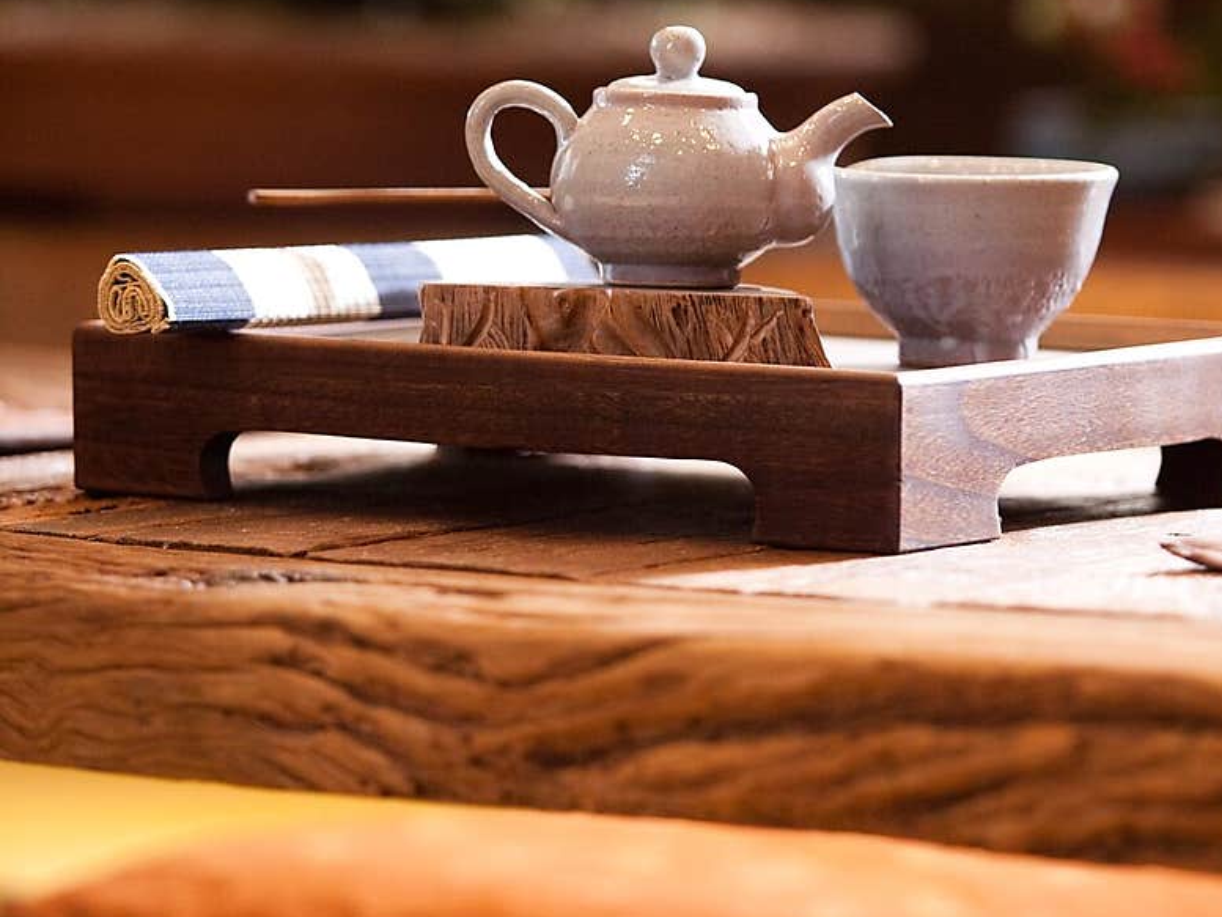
distance camera the rolled striped mat located at 315,280
Answer in meters. Digits only.
1.66
Distance from the rolled striped mat located at 315,280 to the white ceramic teapot located at 672,170 (meters)? Digits only.
0.13
Camera-to-pixel 1081,758 range (meters)? Digits only.
1.35
Need depth of pixel 865,405 from the camera. Answer in meters. Digits only.
1.50
